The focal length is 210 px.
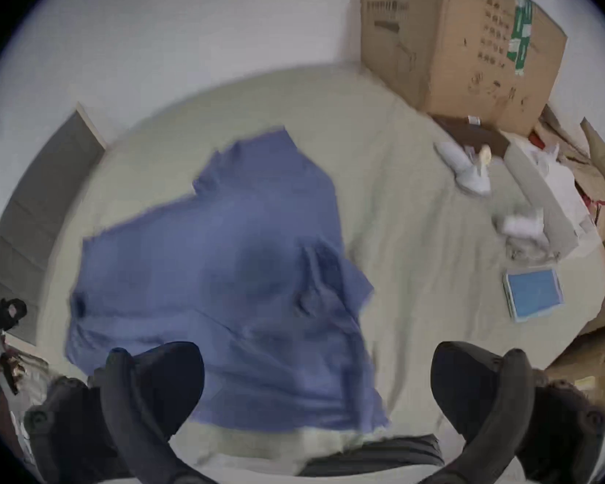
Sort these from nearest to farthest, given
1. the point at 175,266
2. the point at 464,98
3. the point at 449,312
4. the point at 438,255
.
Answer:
the point at 449,312, the point at 438,255, the point at 175,266, the point at 464,98

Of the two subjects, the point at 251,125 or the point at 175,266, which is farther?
the point at 251,125

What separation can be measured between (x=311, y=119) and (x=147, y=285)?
0.47 meters

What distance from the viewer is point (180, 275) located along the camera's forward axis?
0.27 meters

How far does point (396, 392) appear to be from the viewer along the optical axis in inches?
6.70

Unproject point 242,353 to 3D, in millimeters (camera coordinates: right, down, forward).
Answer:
(-71, 128, 214)

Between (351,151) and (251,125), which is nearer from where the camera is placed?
(351,151)

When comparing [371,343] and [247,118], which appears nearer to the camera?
[371,343]

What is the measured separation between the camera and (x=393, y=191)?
29.5 cm

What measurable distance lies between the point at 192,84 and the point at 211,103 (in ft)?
1.18

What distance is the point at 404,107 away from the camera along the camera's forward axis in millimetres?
432

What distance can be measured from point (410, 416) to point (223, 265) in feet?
0.99

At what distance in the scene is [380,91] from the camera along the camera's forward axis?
0.49 metres

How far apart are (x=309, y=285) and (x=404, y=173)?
0.803 ft

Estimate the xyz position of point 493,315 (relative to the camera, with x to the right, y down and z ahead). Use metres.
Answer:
(0.249, 0.096, 0.182)

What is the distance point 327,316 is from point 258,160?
0.30 metres

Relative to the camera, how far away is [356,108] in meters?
0.44

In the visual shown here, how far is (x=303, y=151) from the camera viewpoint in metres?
0.36

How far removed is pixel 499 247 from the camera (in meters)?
0.22

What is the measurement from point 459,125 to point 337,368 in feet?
2.00

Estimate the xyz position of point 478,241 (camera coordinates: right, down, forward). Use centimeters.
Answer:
(26.0, -0.2, 23.5)

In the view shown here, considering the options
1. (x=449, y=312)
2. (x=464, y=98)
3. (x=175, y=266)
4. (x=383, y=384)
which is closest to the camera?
(x=383, y=384)

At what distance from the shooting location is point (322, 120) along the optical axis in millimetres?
415
